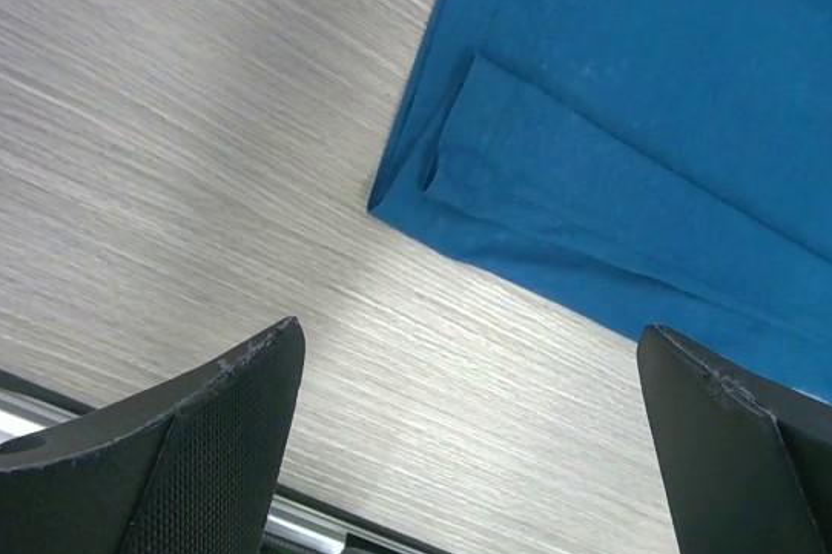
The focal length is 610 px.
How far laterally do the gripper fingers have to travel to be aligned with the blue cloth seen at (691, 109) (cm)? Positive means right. +11.5
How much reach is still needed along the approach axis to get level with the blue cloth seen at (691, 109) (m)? 0.190
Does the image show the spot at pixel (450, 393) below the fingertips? yes
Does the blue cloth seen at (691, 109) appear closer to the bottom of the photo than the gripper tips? no
